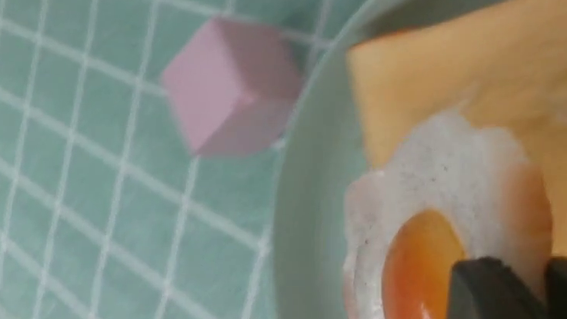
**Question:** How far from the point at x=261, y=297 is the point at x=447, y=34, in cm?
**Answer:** 15.5

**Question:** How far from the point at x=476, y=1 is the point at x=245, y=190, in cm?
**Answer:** 13.3

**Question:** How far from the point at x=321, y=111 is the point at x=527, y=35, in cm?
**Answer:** 8.5

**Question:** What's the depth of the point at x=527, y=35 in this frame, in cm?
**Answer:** 17.0

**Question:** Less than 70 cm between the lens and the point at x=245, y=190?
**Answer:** yes

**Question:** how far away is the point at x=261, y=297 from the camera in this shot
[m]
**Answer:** 0.298

